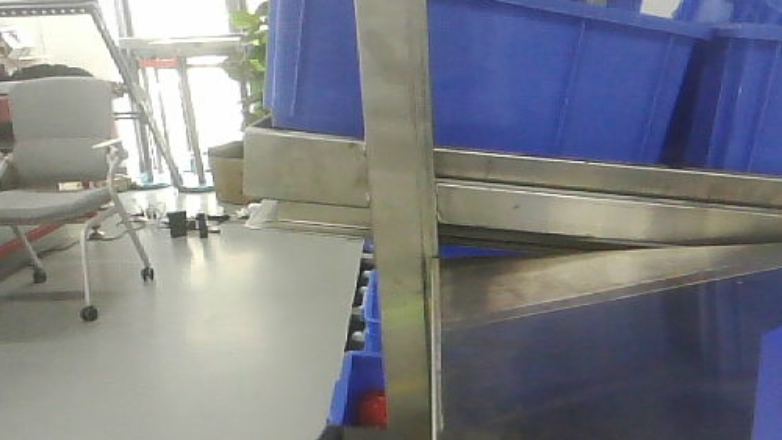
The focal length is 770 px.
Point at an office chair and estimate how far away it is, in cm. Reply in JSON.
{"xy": [58, 163], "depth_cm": 308.4}
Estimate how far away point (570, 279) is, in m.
0.677
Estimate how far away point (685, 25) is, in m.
0.805
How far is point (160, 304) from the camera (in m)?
2.863
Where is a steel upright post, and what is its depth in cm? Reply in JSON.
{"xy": [393, 193], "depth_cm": 71.9}
